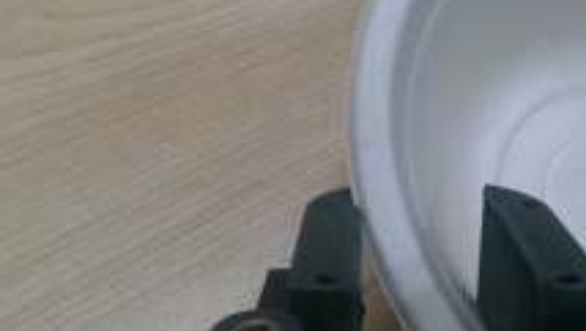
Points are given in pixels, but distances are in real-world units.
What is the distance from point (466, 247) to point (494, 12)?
2.16 inches

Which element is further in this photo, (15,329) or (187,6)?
(187,6)

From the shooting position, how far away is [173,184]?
6.05 inches

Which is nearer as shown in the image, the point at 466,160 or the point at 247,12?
the point at 466,160

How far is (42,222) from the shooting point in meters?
0.149

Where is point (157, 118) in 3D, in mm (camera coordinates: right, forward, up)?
(-35, 162, 12)

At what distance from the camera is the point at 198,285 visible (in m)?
0.141

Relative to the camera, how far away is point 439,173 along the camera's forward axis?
0.424 ft

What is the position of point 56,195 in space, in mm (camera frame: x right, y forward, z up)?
(-57, 152, -8)

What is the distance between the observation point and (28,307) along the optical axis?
14.0cm

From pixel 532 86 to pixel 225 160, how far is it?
8.2 cm

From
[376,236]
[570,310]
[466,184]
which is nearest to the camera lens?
[570,310]

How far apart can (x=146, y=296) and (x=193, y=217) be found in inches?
0.86

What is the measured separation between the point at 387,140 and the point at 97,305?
0.270 feet

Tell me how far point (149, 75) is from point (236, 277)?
0.063 meters

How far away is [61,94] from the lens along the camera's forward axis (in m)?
0.166

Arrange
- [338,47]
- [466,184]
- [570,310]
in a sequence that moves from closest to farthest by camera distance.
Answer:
1. [570,310]
2. [466,184]
3. [338,47]

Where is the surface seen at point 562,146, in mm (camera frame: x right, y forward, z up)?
(69, 147, 5)

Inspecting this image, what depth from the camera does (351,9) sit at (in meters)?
0.180

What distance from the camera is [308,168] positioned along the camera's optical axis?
15.5 centimetres

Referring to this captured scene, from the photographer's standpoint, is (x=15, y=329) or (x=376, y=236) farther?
(x=15, y=329)

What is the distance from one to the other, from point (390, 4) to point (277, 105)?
63 mm

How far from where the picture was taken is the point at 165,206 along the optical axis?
5.93 inches
